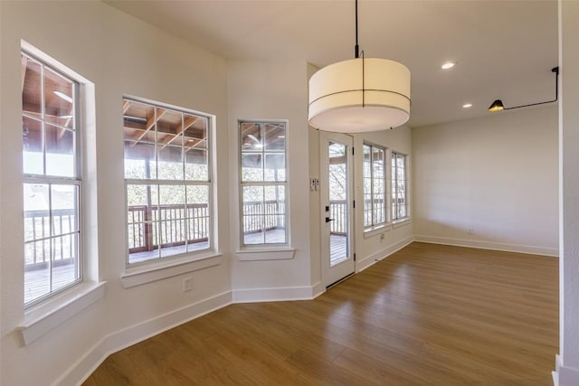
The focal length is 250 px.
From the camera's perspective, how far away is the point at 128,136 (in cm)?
221

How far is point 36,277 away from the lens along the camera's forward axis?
1.55m

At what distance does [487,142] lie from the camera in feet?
16.8

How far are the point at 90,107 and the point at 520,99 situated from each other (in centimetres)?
595

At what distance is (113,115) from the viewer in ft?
6.66

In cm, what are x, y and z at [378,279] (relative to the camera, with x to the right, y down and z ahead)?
(129, 126, 355)

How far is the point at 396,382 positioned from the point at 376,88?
6.10 feet

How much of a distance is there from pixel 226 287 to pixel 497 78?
4422 mm

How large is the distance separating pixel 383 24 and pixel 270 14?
1028mm

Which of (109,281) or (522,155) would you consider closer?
(109,281)

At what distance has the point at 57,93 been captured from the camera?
1.73 meters

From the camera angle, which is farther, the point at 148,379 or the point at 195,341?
the point at 195,341

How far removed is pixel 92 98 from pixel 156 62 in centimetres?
68

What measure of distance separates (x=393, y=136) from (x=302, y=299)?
13.0ft

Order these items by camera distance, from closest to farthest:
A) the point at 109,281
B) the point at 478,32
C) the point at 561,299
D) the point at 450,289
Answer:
1. the point at 561,299
2. the point at 109,281
3. the point at 478,32
4. the point at 450,289

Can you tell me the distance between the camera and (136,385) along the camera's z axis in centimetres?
166

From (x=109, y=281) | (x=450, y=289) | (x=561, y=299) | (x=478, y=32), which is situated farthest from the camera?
(x=450, y=289)

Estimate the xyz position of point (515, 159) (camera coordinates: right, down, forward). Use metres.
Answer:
(4.47, -0.66, 4.86)

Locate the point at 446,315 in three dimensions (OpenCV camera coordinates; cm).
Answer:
(162, 126, 253)

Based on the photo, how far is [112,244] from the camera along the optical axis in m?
2.02

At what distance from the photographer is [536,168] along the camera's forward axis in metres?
4.67

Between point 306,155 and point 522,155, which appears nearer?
point 306,155

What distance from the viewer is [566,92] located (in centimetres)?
155
